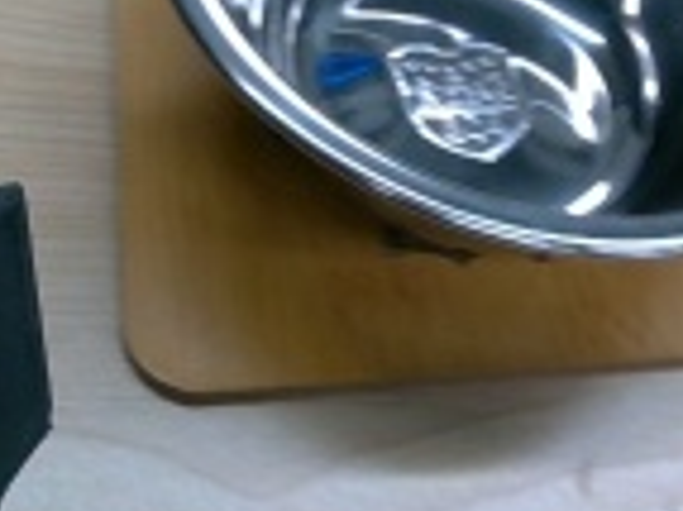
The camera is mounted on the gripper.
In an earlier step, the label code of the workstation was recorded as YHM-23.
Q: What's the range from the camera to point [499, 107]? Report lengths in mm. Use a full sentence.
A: Point [499, 107] appears at a camera distance of 222 millimeters.
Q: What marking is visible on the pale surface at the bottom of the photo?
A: Wood grain
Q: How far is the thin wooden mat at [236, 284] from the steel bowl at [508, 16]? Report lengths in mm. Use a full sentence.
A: The straight-line distance between the thin wooden mat at [236, 284] and the steel bowl at [508, 16] is 95 millimeters.
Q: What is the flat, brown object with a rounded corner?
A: A wooden board
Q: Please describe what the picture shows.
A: A shiny metal bowl rests on a brown wooden board on a pale wood-grain surface, with part of a dark object visible at the left edge.
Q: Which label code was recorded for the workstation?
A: YHM-23
